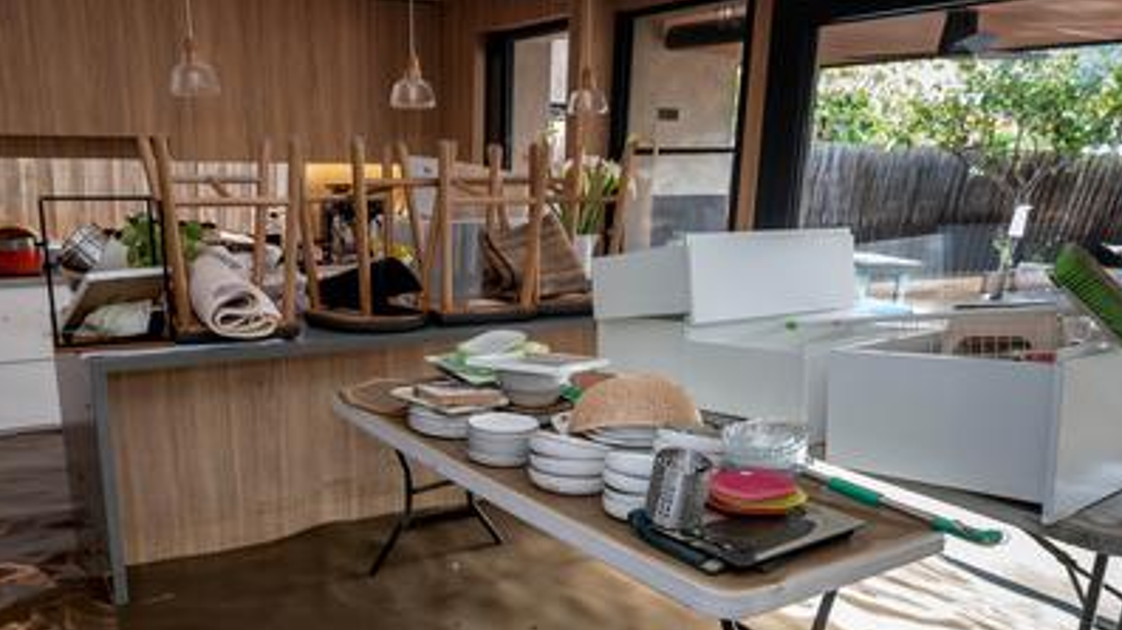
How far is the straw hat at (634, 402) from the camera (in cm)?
186.2
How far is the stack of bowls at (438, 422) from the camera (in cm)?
208.7
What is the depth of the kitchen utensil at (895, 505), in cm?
167.8
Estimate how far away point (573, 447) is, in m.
1.747
